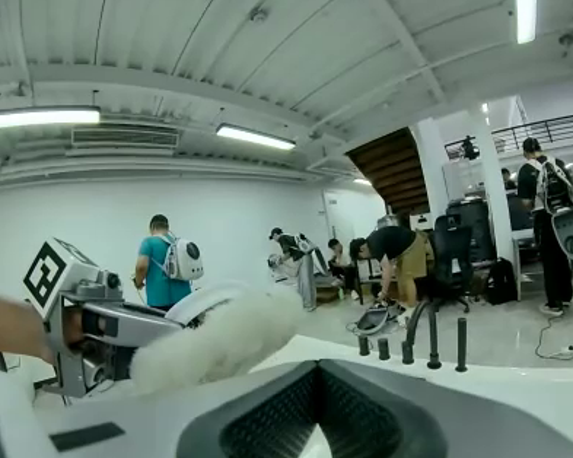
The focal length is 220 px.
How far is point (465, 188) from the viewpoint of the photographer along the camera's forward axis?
342.2 cm

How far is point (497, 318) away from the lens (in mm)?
1459

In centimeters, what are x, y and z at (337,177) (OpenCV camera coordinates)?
(113.6, -119.3, 490.3)

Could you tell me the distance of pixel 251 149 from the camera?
3.700 m

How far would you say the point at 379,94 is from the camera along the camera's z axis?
2505mm

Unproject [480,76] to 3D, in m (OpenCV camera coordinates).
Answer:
(2.387, -2.084, 1.917)

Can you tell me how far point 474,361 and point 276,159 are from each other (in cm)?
427.0

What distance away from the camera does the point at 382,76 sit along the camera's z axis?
216.7 centimetres

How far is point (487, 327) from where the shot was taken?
140.7cm

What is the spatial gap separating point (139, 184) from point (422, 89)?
13.471 ft

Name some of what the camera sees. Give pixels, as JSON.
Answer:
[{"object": "duster", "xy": [213, 339]}]

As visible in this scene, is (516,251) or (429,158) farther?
(429,158)

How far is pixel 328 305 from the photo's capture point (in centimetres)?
340.2

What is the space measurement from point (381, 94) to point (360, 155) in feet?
5.102

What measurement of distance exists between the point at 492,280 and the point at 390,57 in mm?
2745

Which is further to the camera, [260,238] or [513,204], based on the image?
[260,238]

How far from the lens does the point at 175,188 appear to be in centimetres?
334.3

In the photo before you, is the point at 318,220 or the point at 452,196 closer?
the point at 452,196
